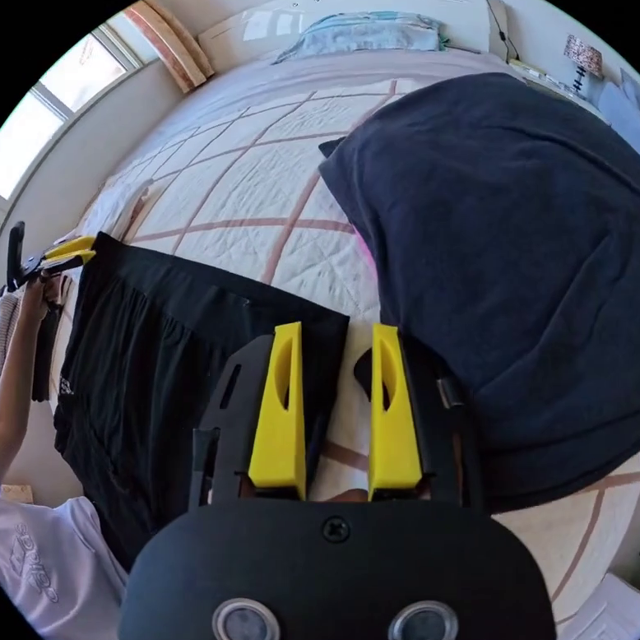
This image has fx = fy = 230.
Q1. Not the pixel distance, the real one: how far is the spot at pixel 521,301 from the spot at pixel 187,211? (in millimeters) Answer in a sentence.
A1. A string stretched from the spot at pixel 521,301 to the spot at pixel 187,211 would measure 420 mm.

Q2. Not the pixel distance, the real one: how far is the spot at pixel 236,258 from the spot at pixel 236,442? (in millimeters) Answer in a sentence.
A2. A string stretched from the spot at pixel 236,258 to the spot at pixel 236,442 would measure 218 mm.

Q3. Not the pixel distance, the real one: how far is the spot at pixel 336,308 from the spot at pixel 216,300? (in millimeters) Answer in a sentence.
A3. A string stretched from the spot at pixel 336,308 to the spot at pixel 216,300 would measure 120 mm.

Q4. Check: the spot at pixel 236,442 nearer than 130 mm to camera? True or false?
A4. True

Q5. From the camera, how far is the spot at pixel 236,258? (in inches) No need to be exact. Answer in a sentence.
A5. The spot at pixel 236,258 lies at roughly 10 in from the camera.

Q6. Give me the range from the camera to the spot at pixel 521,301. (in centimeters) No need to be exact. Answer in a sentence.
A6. The depth of the spot at pixel 521,301 is 8 cm.

